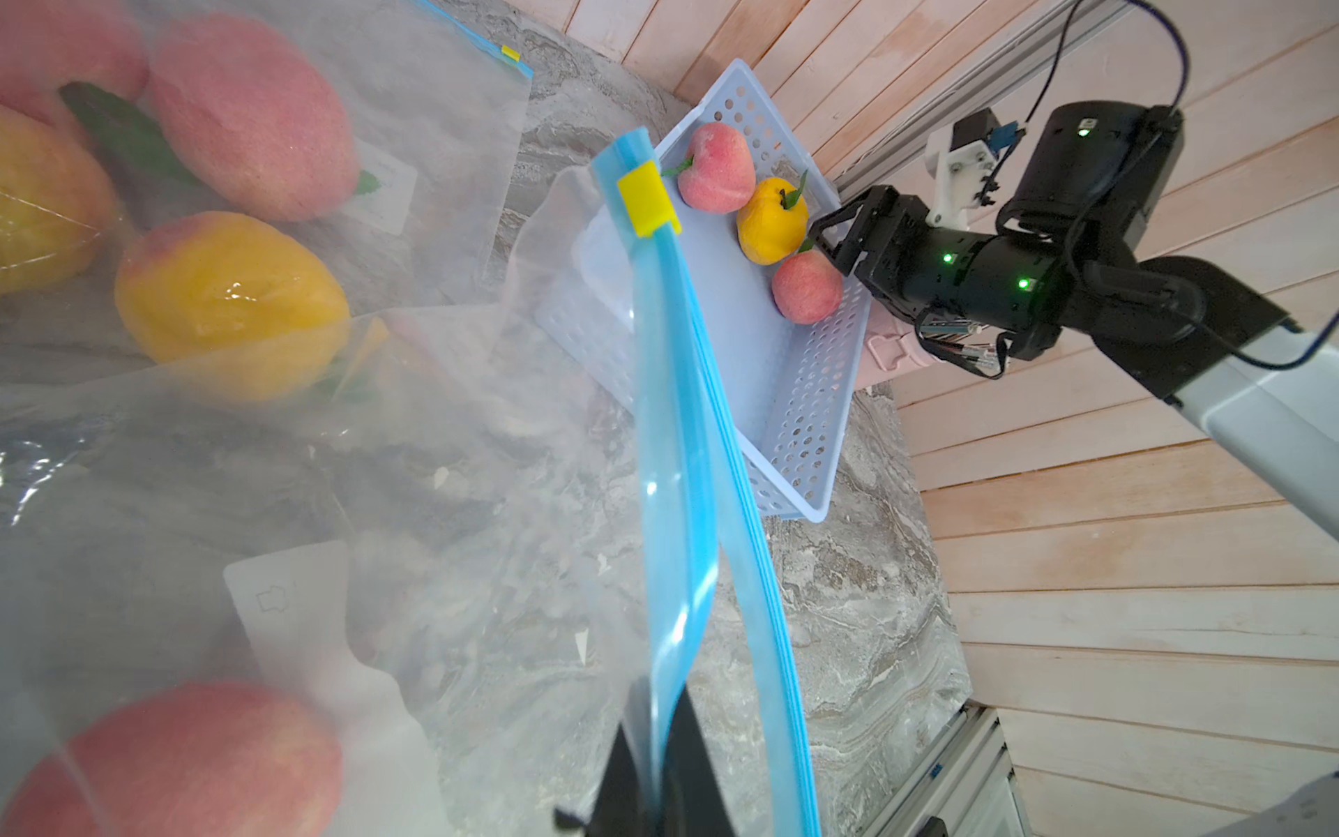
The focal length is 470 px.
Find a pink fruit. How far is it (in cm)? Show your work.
Position in the image: (253, 117)
Opposite edges: (192, 172), (311, 65)
Size in pixels = √((311 − 192)² + (172 − 65)²) = 160 px
Real size ≈ 7.0 cm
Distance from the camera = focal length × real size / size in pixels = 470 × 7.0 / 160 = 20.6 cm
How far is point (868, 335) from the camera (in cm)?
49.3
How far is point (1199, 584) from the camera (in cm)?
47.2
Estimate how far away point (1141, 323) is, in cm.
25.9
